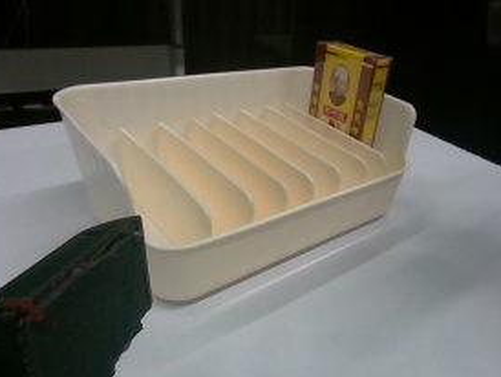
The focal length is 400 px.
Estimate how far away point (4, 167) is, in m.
0.338
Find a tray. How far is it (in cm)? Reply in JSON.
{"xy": [236, 150], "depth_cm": 27.8}
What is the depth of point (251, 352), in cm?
22.0
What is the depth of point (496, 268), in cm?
31.1
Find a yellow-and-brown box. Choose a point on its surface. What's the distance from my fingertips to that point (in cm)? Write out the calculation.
Where the fingertips would meet: at (339, 246), depth ≈ 11.4 cm
Yellow-and-brown box: at (350, 68), depth ≈ 31.2 cm
Ahead = object depth - fingertip depth = 31.2 - 11.4 = 19.8 cm
Right of the fingertips ≈ 2.5 cm
Down from the fingertips ≈ -12.7 cm
Straight-line distance = √(ahead² + right² + down²) = √(19.8² + 2.5² + (-12.7)²) = 23.7 cm
